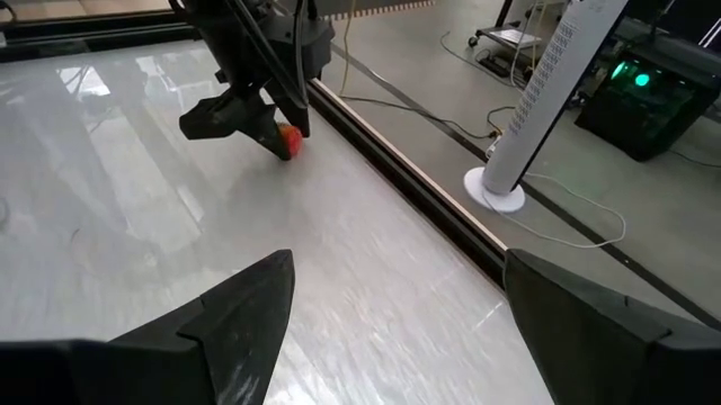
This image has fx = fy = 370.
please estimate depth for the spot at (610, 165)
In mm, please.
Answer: 2111 mm.
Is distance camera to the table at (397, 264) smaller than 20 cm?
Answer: No.
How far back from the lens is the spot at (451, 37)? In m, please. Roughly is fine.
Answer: 3.05 m.
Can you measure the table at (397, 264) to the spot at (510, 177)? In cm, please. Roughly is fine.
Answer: 144 cm.
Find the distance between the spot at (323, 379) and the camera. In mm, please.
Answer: 252 mm.
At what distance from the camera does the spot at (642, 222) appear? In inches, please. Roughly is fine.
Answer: 71 in.
